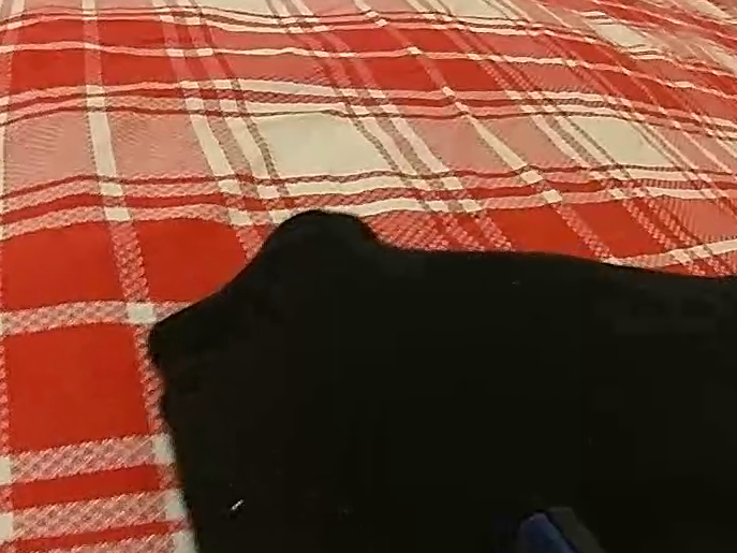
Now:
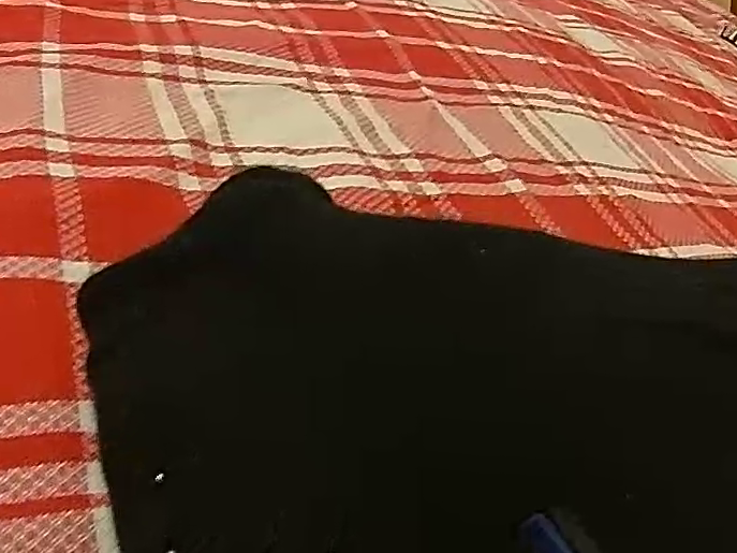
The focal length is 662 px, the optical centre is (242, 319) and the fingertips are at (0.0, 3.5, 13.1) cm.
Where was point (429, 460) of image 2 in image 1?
[483, 476]
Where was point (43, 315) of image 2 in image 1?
[115, 357]
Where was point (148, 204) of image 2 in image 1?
[203, 243]
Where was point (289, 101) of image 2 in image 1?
[329, 128]
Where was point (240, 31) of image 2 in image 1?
[276, 60]
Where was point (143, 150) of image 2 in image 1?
[193, 189]
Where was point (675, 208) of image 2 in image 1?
[708, 204]
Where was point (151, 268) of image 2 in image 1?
[214, 309]
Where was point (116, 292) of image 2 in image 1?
[181, 333]
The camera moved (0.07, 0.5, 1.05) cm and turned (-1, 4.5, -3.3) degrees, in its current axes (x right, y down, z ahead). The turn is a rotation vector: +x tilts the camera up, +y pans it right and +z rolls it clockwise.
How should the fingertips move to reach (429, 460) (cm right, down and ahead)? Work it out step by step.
Same point in image 1: (483, 476)
Lens distortion: too large to triangulate
Depth ~ 10.8 cm
Right of the camera ~ 3.2 cm
Down from the camera ~ 2.4 cm
Offset = (right, down, depth) - fingertips = (3.2, 2.4, 10.8) - (0.0, 3.5, 13.1) = (3.2, -1.1, -2.3) cm
If I closed now, would that point be between the fingertips? maybe
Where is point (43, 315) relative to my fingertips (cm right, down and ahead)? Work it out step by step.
Same point in image 1: (115, 357)
Lens distortion: small
Corrected for the turn = (115, 357) rotated by (1, -4.5, 3.3) degrees = (59, 337)
Parallax in y = 337 - 315 = 22 px
Pixels from centre = 337 - 319 = 18 px
Depth = (focal length * move down - pixels from centre * move ahead) / parallax = (662 * 0.5 - 18 * 1.05) / 22 = (331 - 18.9) / 22 = 312.1 / 22 = 14.2 cm
Right of the camera = (x - centre x) * depth / focal length = (43 - 242) * 14.2 / 662 = -4.3 cm
Down from the camera = (y - centre y) * depth / focal length = (315 - 319) * 14.2 / 662 = -0.1 cm
Offset = (right, down, depth) - fingertips = (-4.3, -0.1, 14.2) - (0.0, 3.5, 13.1) = (-4.3, -3.6, 1.1) cm
If I closed now, would that point be between the fingertips? no
